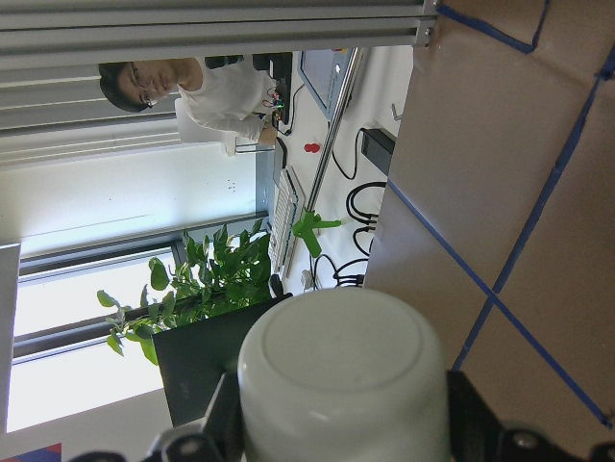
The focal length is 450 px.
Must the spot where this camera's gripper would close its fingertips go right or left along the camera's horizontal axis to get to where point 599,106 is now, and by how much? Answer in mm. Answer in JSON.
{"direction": "right", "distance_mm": 217}

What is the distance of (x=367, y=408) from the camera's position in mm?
105

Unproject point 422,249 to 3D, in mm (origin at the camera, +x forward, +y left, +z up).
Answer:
(618, -156, -26)

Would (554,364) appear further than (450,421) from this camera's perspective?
Yes

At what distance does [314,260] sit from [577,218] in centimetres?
86.8

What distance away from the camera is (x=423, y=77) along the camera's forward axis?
54.2cm

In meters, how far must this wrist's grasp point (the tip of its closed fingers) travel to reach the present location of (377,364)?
0.051

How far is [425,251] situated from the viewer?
611 millimetres

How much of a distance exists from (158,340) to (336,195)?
48.9 cm

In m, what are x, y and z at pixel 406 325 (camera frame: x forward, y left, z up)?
(0.127, -0.028, -0.027)

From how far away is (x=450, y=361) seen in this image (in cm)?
61.0

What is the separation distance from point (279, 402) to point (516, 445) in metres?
0.057

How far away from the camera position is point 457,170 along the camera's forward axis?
0.520 meters

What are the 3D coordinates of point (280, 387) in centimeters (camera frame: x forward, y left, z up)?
(11.1, 0.7, -3.9)

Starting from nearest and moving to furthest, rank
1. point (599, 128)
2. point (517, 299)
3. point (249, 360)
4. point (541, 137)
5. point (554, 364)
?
point (249, 360), point (599, 128), point (541, 137), point (554, 364), point (517, 299)

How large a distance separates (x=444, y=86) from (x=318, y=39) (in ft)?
0.524

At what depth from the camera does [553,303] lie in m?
0.430

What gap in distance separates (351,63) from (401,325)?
2.316 ft

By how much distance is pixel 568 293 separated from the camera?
41.2cm

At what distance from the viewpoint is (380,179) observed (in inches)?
32.65

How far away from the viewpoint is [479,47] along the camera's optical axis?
0.452 m

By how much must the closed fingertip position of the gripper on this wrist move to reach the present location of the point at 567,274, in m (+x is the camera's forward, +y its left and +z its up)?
(0.250, -0.225, 0.017)

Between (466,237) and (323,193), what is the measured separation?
0.587m

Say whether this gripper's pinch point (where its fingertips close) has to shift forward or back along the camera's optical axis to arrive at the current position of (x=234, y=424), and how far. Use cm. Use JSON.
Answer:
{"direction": "back", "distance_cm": 3.2}

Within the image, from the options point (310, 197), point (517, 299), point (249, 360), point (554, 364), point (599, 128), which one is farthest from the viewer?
point (310, 197)

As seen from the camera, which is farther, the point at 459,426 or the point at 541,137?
the point at 541,137

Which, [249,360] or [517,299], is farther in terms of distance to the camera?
[517,299]
